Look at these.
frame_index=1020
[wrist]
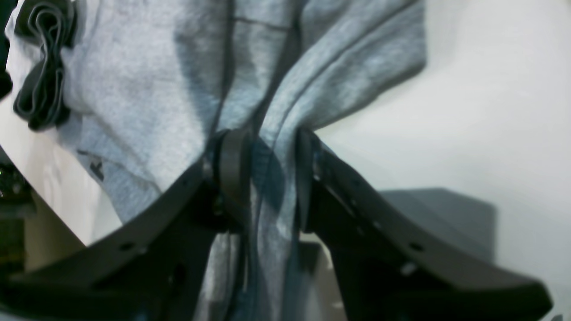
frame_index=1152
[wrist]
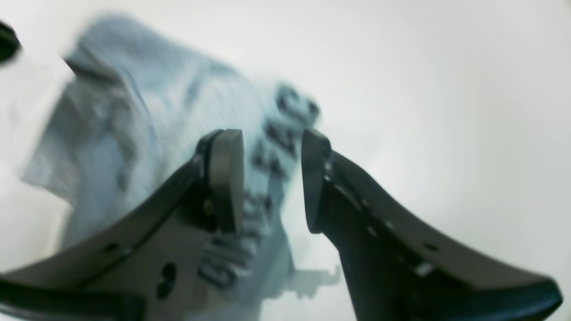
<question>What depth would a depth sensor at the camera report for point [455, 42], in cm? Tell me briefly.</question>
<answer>From the lens, point [455, 42] is about 24.6 cm away.</answer>
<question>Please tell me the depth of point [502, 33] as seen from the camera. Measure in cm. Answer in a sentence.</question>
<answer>Relative to the camera, point [502, 33] sits at a depth of 24.7 cm.</answer>
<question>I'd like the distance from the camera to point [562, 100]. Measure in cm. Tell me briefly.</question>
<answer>Point [562, 100] is at a depth of 24.1 cm.</answer>
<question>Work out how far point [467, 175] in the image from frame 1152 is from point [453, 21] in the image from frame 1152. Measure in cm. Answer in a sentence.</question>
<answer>The straight-line distance between point [467, 175] in the image from frame 1152 and point [453, 21] in the image from frame 1152 is 15.7 cm.</answer>
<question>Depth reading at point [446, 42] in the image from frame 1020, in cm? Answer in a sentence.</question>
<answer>The camera sees point [446, 42] in the image from frame 1020 at a depth of 9.8 cm.</answer>
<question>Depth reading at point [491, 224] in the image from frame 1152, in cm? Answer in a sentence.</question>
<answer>In camera coordinates, point [491, 224] in the image from frame 1152 has a depth of 22.9 cm.</answer>
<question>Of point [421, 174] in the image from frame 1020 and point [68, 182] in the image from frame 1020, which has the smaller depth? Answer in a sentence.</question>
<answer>Of the two, point [421, 174] in the image from frame 1020 and point [68, 182] in the image from frame 1020, the one nearest the camera is point [421, 174] in the image from frame 1020.</answer>
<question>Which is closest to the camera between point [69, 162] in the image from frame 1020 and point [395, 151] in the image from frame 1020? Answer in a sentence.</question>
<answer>Comparing point [69, 162] in the image from frame 1020 and point [395, 151] in the image from frame 1020, the smaller distance from the camera belongs to point [395, 151] in the image from frame 1020.</answer>
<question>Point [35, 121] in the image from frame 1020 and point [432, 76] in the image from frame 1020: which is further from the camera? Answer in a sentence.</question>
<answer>Between point [432, 76] in the image from frame 1020 and point [35, 121] in the image from frame 1020, the one that lies farther from the camera is point [35, 121] in the image from frame 1020.</answer>
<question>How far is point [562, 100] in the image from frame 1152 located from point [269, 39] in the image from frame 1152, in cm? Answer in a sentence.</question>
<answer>The distance from point [562, 100] in the image from frame 1152 to point [269, 39] in the image from frame 1152 is 30.3 cm.</answer>
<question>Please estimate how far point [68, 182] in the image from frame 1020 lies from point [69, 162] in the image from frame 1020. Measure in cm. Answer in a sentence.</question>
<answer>A straight line from point [68, 182] in the image from frame 1020 to point [69, 162] in the image from frame 1020 would be 2.7 cm long.</answer>
